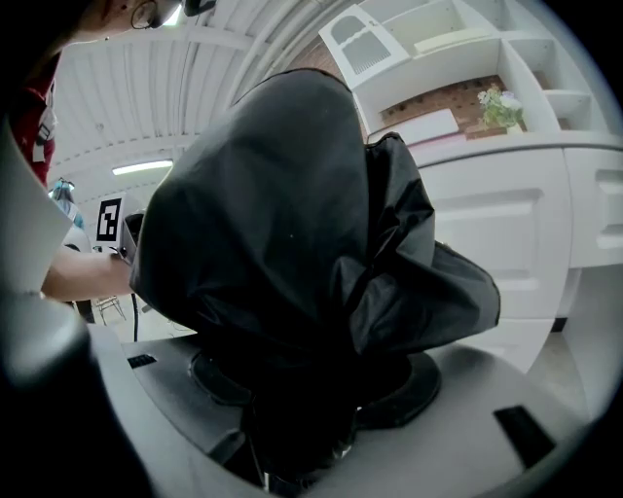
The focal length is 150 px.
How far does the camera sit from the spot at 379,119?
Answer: Its depth is about 66.3 centimetres.
